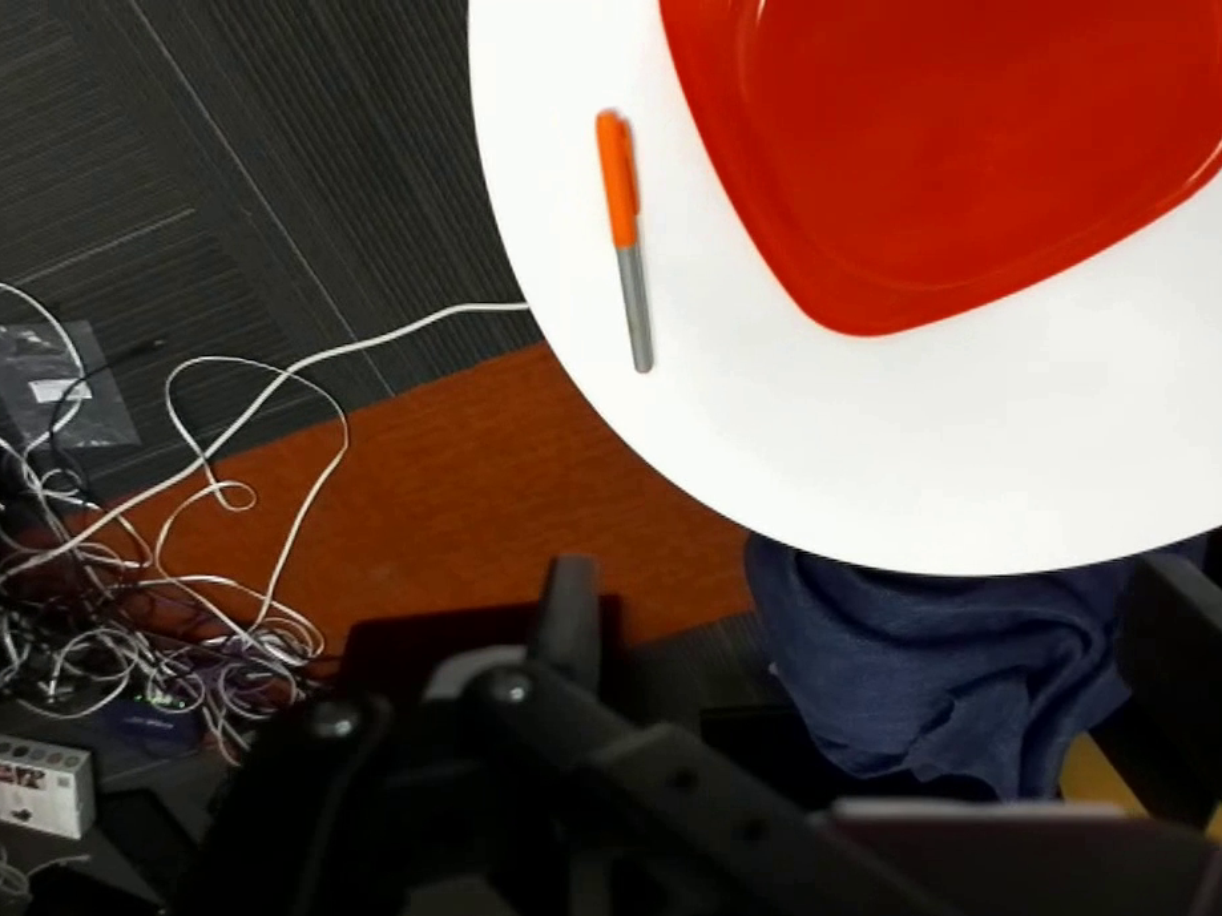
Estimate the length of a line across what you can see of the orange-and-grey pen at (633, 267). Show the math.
True size ≈ 14.3 cm
Opposite edges: (609, 109), (649, 369)
Size in the image = √((649 - 609)² + (369 - 109)²) = 263 px
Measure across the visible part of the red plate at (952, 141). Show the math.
True size ≈ 25.7 cm
Opposite edges: (716, 167), (1220, 167)
Size in the image = 1220 - 716 = 504 px
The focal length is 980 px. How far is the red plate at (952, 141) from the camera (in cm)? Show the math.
Distance = focal length · true size / size in the image = 980 · 25.7 / 504 = 50.0 cm
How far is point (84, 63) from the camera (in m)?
1.090
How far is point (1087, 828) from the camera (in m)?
0.095
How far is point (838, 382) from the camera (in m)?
0.571
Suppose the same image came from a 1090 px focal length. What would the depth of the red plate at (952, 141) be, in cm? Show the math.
Distance = focal length · true size / size in the image = 1090 · 25.7 / 504 = 55.6 cm
